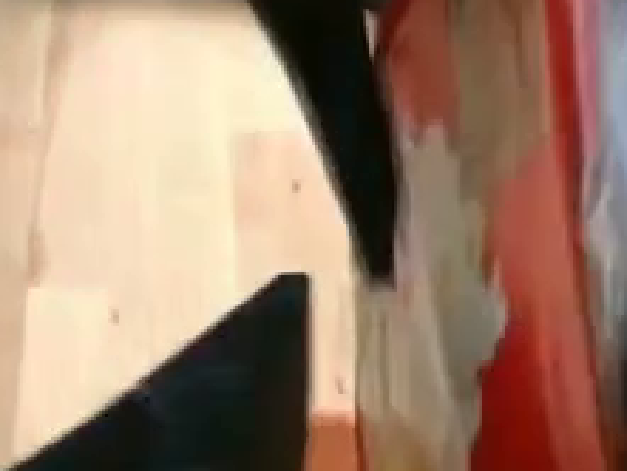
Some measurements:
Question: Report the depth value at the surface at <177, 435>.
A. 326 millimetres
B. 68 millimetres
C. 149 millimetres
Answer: B

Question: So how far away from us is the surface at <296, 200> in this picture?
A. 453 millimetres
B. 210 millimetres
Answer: A

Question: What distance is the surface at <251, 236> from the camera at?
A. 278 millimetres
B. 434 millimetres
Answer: B

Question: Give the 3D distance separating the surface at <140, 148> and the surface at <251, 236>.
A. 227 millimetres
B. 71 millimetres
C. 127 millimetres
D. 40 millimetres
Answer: B

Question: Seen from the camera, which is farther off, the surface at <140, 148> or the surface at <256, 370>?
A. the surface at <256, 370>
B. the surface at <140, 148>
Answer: B

